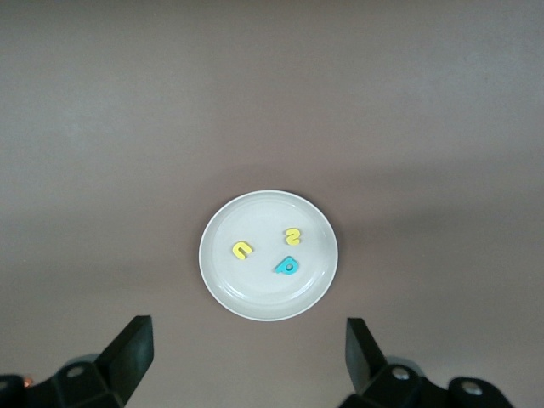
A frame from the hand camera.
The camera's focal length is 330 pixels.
From this vantage point, how far off is the surface at (365,339)? Tell me briefly.
The camera is 5.0 inches from the surface at (365,339).

what is distance of the beige plate to the camera
Tell me briefly.
That's 19.7 inches.

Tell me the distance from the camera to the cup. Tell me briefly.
I don't see the cup anywhere in the frame.

